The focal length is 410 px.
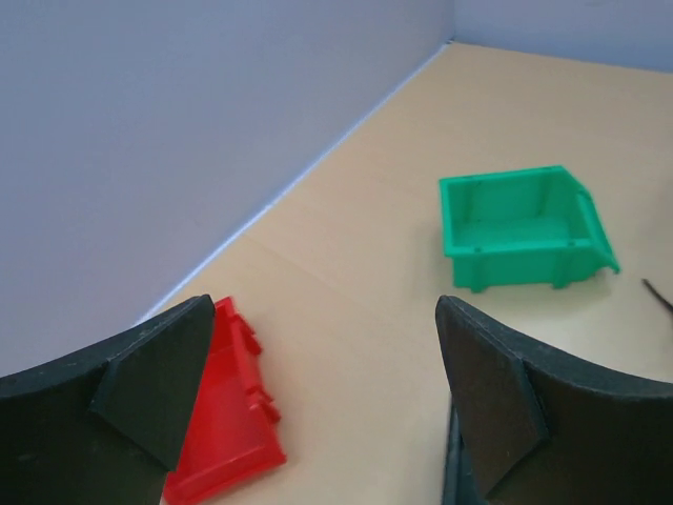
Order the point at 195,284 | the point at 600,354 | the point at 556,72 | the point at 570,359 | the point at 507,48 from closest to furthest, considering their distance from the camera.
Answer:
the point at 570,359
the point at 600,354
the point at 195,284
the point at 556,72
the point at 507,48

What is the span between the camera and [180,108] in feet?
1.65

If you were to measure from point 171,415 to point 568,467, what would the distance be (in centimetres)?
9.6

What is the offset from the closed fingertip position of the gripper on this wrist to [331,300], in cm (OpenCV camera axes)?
(-0.4, 3.7, 37.6)

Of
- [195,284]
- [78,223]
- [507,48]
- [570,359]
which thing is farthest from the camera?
[507,48]

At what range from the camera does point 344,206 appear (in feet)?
2.05

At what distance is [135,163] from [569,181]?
511mm

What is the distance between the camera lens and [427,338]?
46.4 cm

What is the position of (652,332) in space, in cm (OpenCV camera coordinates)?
(31.6, 7.5, 41.0)

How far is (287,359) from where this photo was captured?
1.604 feet

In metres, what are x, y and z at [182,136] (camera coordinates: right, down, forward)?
(-0.199, -0.155, 0.519)

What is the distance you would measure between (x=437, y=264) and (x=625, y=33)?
520mm

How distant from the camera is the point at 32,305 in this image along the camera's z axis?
18.59 inches

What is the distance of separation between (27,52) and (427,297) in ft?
1.55

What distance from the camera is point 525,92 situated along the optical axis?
2.259ft

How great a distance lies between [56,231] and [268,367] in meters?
0.28

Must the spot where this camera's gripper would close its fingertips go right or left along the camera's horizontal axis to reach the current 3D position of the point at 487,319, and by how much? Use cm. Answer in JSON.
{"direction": "right", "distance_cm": 4.7}

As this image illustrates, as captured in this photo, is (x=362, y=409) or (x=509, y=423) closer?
(x=509, y=423)

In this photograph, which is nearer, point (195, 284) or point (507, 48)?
point (195, 284)

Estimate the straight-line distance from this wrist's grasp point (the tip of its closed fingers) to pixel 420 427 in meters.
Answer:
0.31

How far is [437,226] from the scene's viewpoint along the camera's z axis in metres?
0.56

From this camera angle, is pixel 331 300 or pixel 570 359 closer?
pixel 570 359

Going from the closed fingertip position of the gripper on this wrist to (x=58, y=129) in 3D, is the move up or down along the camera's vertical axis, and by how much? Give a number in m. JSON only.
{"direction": "up", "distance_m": 0.148}

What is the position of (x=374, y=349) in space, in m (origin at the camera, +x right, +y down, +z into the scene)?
(0.040, 0.104, 0.470)

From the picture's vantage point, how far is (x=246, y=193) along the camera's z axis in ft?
2.08

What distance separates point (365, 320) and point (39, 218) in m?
0.38

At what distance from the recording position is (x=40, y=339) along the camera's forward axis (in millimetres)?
495
